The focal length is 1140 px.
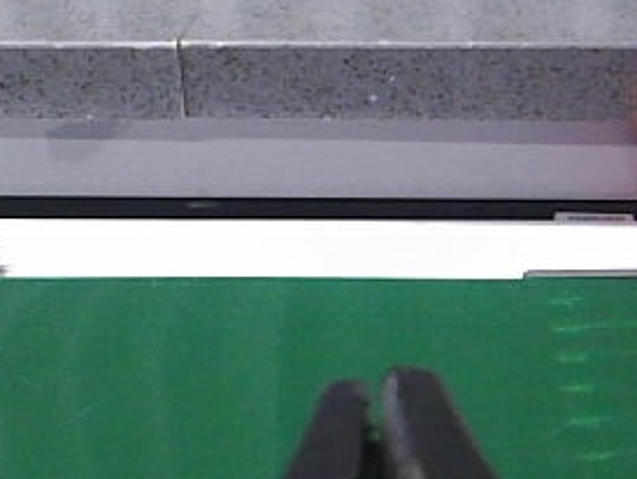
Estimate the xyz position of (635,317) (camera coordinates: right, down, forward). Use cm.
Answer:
(10.0, 2.4, 36.0)

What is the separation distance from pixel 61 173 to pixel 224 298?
22.8cm

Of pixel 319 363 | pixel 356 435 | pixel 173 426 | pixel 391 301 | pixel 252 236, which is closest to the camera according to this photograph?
pixel 356 435

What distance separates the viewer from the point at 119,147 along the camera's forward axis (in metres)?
0.571

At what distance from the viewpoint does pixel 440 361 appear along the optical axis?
1.133ft

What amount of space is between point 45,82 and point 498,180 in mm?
225

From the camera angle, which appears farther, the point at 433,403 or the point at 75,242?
the point at 75,242

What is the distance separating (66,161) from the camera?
57.6cm

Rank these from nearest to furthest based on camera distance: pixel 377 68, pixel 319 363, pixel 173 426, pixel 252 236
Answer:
pixel 173 426 → pixel 319 363 → pixel 377 68 → pixel 252 236

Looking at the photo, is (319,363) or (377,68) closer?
(319,363)

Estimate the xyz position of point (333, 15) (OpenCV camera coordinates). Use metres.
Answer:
(0.007, -0.110, 0.556)

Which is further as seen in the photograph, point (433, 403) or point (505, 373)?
point (505, 373)

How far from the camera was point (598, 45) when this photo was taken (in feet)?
1.660

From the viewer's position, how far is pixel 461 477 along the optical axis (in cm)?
9.2

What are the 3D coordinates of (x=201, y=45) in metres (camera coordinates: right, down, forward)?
(-0.055, -0.090, 0.530)

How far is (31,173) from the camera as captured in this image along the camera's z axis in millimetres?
580

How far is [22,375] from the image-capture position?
1.148 ft

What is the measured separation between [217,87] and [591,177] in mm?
189

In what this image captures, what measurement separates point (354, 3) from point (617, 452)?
326 mm

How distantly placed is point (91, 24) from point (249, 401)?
0.288 meters

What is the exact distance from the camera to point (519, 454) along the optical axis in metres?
0.307

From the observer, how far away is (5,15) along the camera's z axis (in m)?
0.576

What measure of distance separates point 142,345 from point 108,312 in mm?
23
